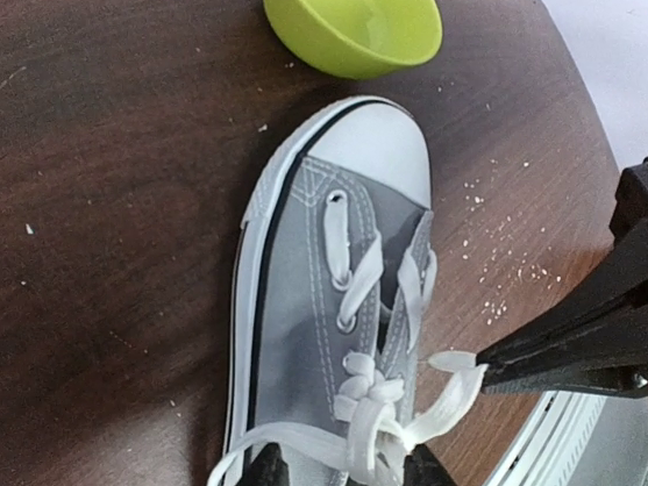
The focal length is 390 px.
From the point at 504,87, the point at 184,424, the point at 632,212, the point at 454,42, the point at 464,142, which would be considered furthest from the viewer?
the point at 504,87

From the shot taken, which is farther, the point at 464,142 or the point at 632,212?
the point at 464,142

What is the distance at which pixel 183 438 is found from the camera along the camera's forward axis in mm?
146

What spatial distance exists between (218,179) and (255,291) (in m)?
0.058

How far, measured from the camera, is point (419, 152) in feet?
0.614

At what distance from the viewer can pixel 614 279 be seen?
0.317 ft

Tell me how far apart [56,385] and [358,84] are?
9.05 inches

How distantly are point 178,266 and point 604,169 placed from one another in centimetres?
61.0

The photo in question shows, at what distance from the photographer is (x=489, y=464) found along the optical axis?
9.60 inches

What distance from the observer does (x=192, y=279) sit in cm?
16.3

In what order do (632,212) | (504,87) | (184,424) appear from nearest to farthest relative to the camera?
(632,212) < (184,424) < (504,87)

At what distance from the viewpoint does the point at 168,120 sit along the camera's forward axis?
16.7cm

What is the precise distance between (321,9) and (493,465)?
0.343 metres

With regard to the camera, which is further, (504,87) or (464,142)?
(504,87)

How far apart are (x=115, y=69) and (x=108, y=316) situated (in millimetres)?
113

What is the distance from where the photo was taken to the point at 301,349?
14.6 cm

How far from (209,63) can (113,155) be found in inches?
2.77

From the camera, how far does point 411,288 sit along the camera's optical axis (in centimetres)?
14.8

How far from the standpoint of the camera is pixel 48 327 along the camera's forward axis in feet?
0.415

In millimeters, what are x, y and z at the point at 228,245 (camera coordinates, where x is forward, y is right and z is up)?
(174, -43, -1)

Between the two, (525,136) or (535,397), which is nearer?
(535,397)

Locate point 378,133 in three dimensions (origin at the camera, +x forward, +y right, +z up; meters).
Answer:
(0.175, 0.025, 0.051)

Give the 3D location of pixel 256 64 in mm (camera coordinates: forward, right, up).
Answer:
(197, -37, 97)
